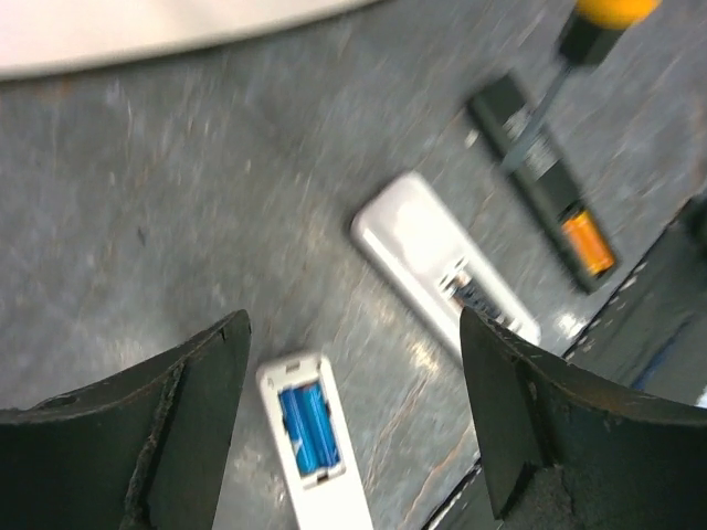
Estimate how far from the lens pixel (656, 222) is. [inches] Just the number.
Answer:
12.5
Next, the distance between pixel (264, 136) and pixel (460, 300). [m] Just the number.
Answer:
0.137
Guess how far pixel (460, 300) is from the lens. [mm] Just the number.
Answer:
240
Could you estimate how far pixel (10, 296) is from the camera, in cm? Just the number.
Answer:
18.7
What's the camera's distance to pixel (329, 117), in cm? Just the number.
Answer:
23.6
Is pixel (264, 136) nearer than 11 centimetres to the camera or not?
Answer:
No.
